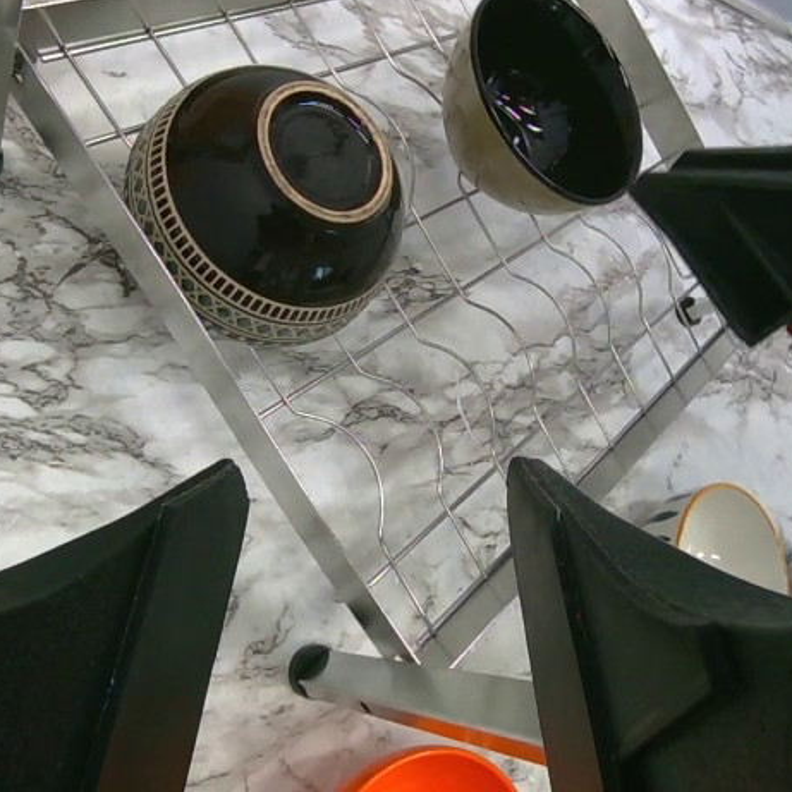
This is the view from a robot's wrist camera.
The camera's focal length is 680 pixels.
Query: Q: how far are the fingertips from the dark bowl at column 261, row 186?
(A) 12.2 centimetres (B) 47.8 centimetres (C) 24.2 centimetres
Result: A
